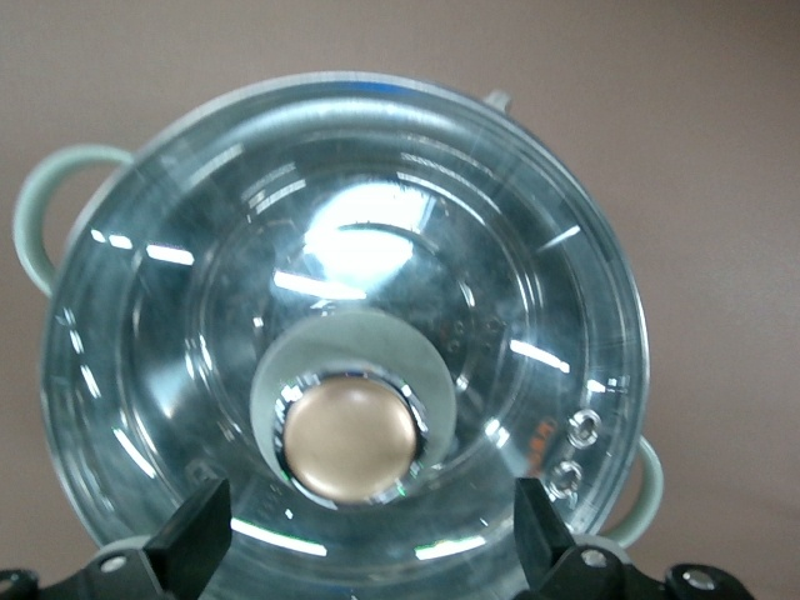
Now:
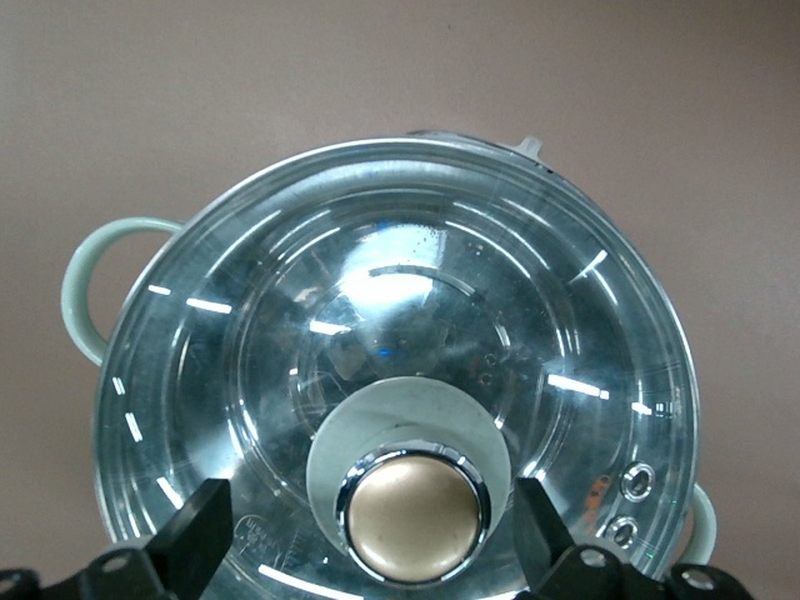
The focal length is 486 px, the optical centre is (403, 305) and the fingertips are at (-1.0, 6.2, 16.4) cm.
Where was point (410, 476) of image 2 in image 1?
[349, 399]
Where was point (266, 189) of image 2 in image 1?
[224, 121]
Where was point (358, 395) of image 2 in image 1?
[307, 327]
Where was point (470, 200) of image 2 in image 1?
[441, 155]
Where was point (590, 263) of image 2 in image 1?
[561, 232]
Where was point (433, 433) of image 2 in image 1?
[378, 361]
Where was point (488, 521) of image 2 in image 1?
[426, 448]
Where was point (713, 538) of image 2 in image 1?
[659, 493]
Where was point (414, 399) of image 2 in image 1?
[362, 331]
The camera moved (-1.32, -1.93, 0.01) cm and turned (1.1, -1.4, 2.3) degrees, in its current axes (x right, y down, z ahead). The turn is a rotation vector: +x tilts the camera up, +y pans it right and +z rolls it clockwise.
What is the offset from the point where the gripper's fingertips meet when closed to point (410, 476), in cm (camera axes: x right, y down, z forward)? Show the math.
Match in image 1: (349, 399)
Lens distortion: small
With the camera's turn undone = (349, 399) rotated by (-1.1, 1.4, -2.3) degrees = (365, 410)
Disparity in y = 410 - 476 = -66 px
Pixels from centre = 410 - 305 = 105 px
Depth = (focal length × move down - pixels from centre × move ahead) / disparity = (486 × (-1.93) - 105 × 0.01) / (-66) = (-937.98 - 1.05) / (-66) = -939.03 / (-66) = 14.2 cm
Right of the camera = (x - centre x) × depth / focal length = (410 - 403) × 14.2 / 486 = 0.2 cm
Down from the camera = (y - centre y) × depth / focal length = (476 - 305) × 14.2 / 486 = 5.0 cm
Offset = (right, down, depth) - fingertips = (0.2, 5.0, 14.2) - (-1.0, 6.2, 16.4) = (1.2, -1.2, -2.2) cm
Is that point where the fingertips would close? maybe
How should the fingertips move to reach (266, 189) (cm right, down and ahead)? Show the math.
Match in image 1: (224, 121)
Lens distortion: small
With the camera's turn undone = (224, 121) rotated by (-1.1, 1.4, -2.3) degrees = (232, 140)
Disparity in y = 140 - 189 = -49 px
Pixels from centre = 140 - 305 = -165 px
Depth = (focal length × move down - pixels from centre × move ahead) / disparity = (486 × (-1.93) - (-165) × 0.01) / (-49) = (-937.98 - (-1.65)) / (-49) = -936.33 / (-49) = 19.1 cm
Right of the camera = (x - centre x) × depth / focal length = (266 - 403) × 19.1 / 486 = -5.4 cm
Down from the camera = (y - centre y) × depth / focal length = (189 - 305) × 19.1 / 486 = -4.6 cm
Offset = (right, down, depth) - fingertips = (-5.4, -4.6, 19.1) - (-1.0, 6.2, 16.4) = (-4.4, -10.8, 2.7) cm
Is that point where the fingertips would close? no
